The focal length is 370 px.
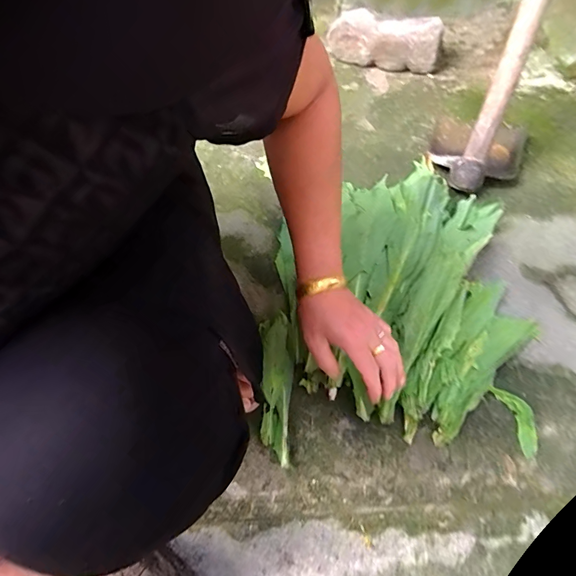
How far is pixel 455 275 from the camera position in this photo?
1.800ft

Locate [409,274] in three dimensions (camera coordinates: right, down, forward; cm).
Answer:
(19.4, -2.1, 59.8)

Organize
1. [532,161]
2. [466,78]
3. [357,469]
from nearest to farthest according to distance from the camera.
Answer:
[357,469] < [532,161] < [466,78]

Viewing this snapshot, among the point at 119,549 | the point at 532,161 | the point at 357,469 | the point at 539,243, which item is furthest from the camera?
the point at 532,161

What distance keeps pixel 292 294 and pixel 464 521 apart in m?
0.43

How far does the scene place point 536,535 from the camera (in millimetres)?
555

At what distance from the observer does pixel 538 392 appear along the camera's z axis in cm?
56.0

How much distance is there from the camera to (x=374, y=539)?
1.819 ft

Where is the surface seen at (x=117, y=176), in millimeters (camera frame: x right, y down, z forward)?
(-78, -51, 172)

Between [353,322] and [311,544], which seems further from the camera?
[311,544]

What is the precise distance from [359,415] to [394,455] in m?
0.07

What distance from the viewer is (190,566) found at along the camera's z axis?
54.1 cm

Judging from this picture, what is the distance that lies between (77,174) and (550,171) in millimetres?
915

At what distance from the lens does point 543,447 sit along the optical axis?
531 mm

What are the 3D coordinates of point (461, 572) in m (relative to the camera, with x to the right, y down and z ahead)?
(0.248, 0.407, 0.535)

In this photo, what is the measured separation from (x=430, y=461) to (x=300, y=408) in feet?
0.64

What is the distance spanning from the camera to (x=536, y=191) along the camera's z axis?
75.9 cm

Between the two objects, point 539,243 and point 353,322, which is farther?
point 539,243

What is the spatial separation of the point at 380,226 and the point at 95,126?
1.715ft

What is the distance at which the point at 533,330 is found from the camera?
1.932ft

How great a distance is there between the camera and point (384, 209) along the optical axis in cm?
63.4

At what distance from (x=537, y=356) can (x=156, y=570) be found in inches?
24.55

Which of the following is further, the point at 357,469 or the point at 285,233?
the point at 285,233
